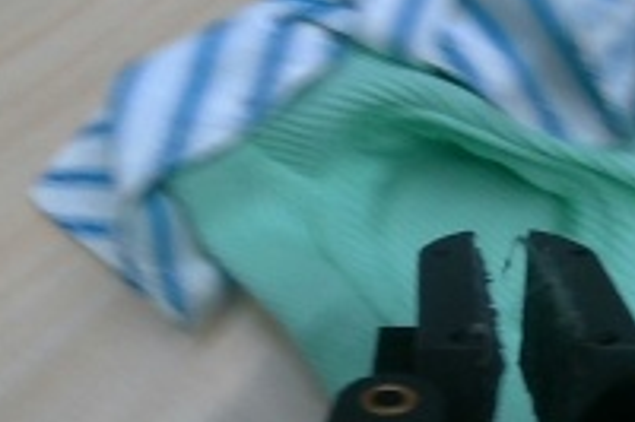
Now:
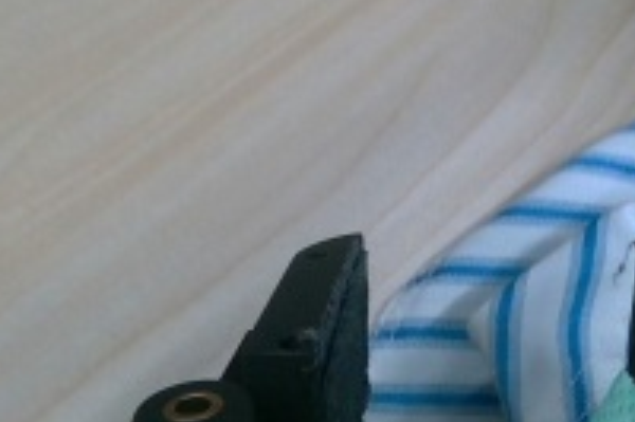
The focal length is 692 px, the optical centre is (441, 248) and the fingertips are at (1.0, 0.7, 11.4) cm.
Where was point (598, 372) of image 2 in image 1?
[199, 136]
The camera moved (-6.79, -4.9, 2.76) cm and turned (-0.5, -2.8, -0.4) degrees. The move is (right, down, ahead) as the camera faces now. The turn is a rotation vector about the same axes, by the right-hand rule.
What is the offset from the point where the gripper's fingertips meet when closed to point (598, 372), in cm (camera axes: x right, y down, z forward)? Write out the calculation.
Match in image 1: (199, 136)
Lens distortion: small
Without the rotation = (199, 136) rotated by (0.5, 2.8, 0.4) degrees = (237, 130)
Shift in x = 237 − 598 = -361 px
Pixels from centre = 237 − 441 = -204 px
Depth = (focal length × move right − pixels from centre × move ahead) / shift = (692 × (-6.79) − (-204) × 2.76) / (-361) = (-4698.68 − (-563.04)) / (-361) = -4135.64 / (-361) = 11.5 cm
Right of the camera = (x − centre x) × depth / focal length = (598 − 441) × 11.5 / 692 = 2.6 cm
Down from the camera = (y − centre y) × depth / focal length = (372 − 248) × 11.5 / 692 = 2.1 cm
Offset = (right, down, depth) − fingertips = (2.6, 2.1, 11.5) − (1.0, 0.7, 11.4) = (1.6, 1.4, 0.1) cm
Would closing now pinch that exact spot? maybe
